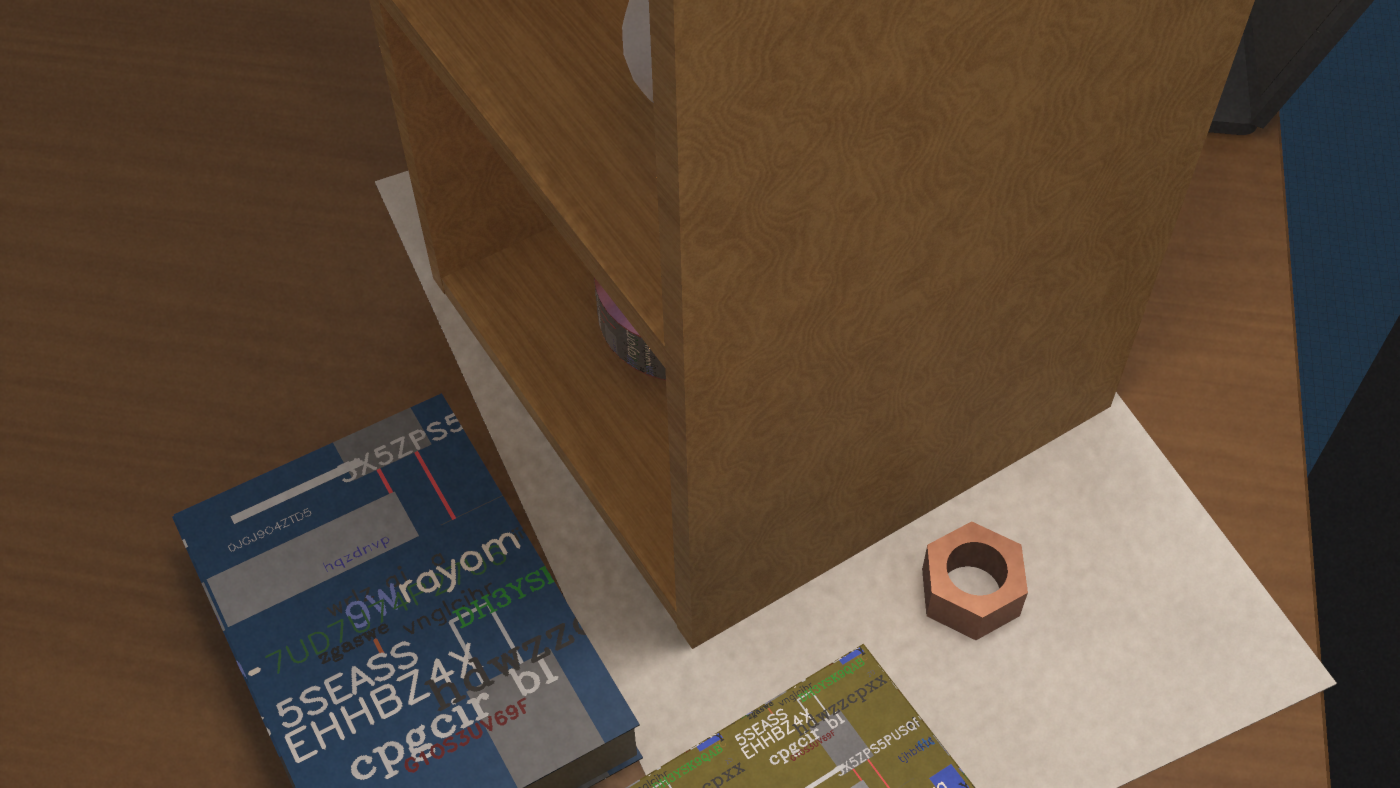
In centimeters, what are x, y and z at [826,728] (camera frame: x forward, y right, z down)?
(50.4, 4.1, 10.8)

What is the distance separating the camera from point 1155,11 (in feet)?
1.59

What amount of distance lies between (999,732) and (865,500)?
104 millimetres

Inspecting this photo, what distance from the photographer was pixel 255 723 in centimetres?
61.9

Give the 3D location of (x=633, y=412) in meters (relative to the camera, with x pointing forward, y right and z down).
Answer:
(0.689, -0.029, 0.008)

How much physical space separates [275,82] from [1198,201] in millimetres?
483

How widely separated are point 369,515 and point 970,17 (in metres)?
0.33

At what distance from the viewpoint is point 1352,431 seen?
5.224 ft

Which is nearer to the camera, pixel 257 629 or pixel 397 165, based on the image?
pixel 257 629

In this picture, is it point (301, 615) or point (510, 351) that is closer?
point (301, 615)

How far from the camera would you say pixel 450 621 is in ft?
1.99

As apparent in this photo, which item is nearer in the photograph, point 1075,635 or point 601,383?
point 1075,635

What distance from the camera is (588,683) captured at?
1.940 feet

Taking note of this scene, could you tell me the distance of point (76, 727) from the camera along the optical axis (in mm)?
618

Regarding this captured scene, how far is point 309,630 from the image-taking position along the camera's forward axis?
23.84 inches

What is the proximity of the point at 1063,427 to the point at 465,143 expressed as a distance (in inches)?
11.44

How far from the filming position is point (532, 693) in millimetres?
589

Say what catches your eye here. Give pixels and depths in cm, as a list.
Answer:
- nut (985, 557): 64.7 cm
